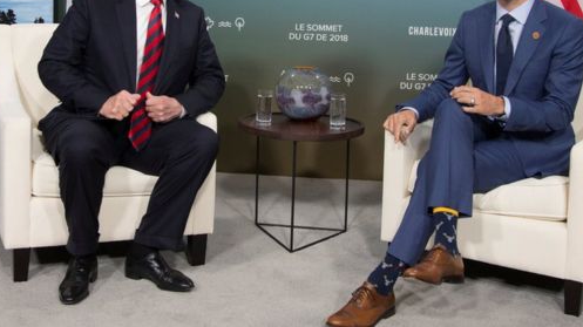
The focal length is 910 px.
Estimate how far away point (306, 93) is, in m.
3.979
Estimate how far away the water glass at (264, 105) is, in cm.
395.3
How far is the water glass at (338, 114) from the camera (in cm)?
391.2
